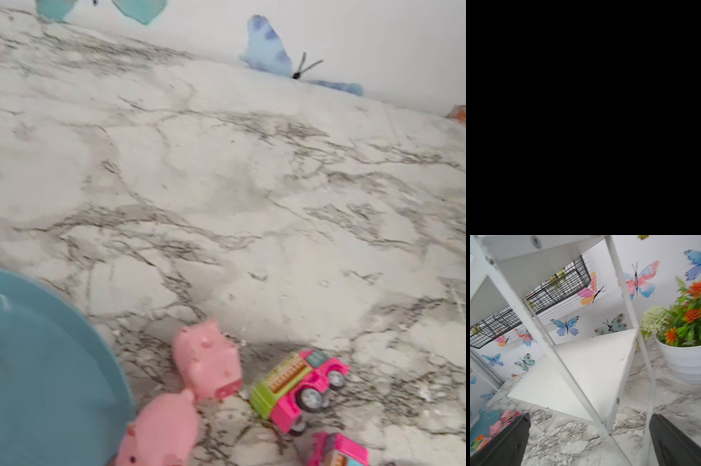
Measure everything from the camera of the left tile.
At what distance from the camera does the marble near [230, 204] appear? It's roughly 394 mm from the lens.
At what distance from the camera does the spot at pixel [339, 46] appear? It's roughly 505 mm from the lens.
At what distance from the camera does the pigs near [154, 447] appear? It's roughly 252 mm from the lens.
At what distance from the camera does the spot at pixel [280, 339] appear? It's roughly 338 mm from the lens.
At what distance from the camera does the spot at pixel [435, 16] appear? It's roughly 489 mm from the lens.
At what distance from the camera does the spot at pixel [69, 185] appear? It's roughly 363 mm from the lens.
